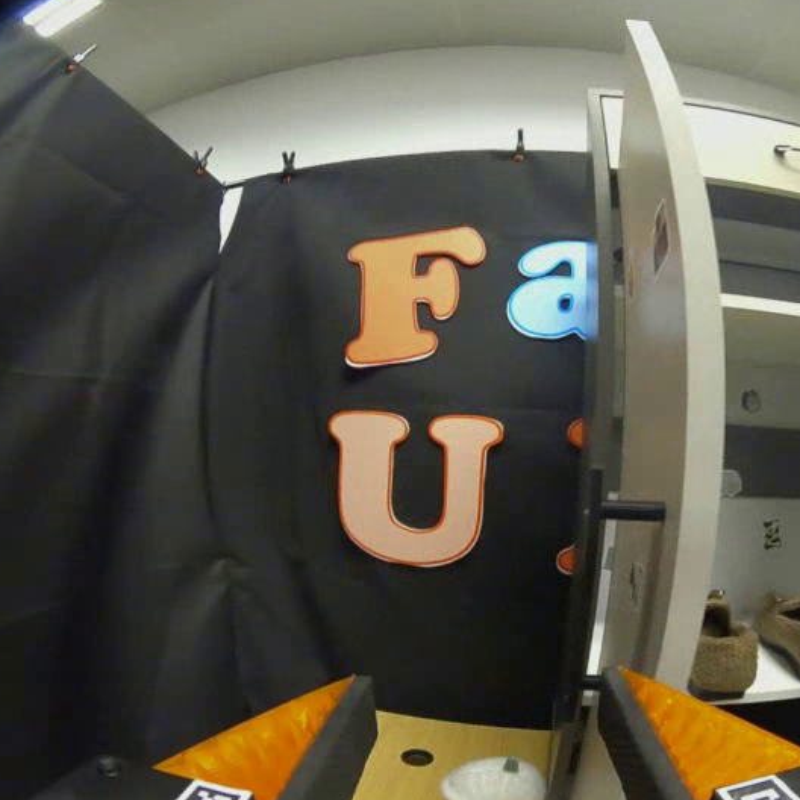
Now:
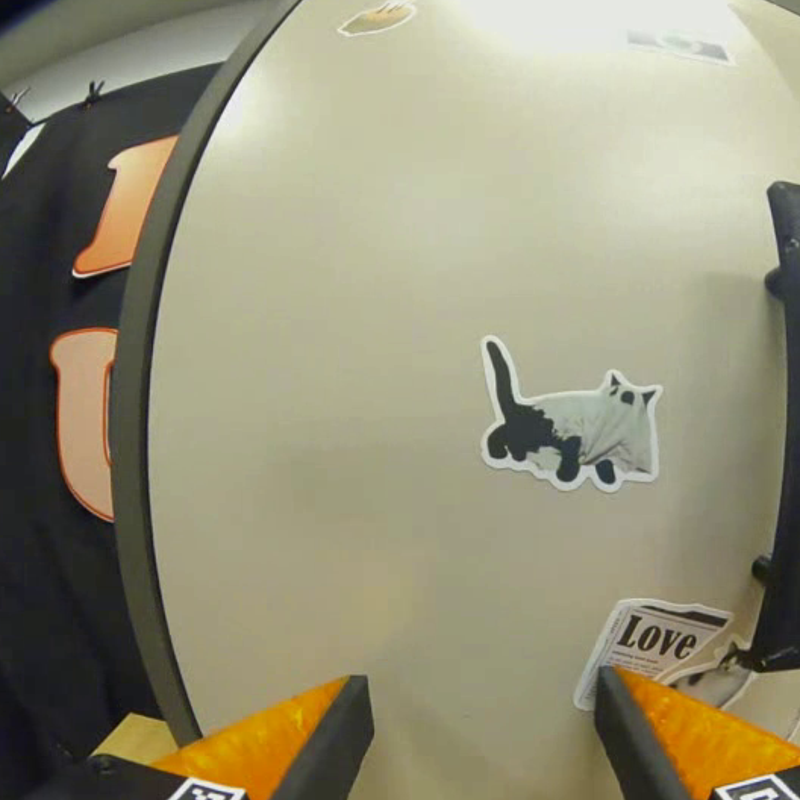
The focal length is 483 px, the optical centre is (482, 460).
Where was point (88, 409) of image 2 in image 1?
[373, 476]
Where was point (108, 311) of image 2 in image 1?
[386, 396]
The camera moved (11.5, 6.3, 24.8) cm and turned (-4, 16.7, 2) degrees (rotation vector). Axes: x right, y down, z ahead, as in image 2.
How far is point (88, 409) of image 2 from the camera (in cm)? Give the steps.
In image 1: (373, 476)
Lens distortion: too large to triangulate
Estimated depth ≈ 50.4 cm
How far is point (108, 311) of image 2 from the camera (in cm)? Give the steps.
In image 1: (386, 396)
Lens distortion: too large to triangulate
Estimated depth ≈ 50.1 cm
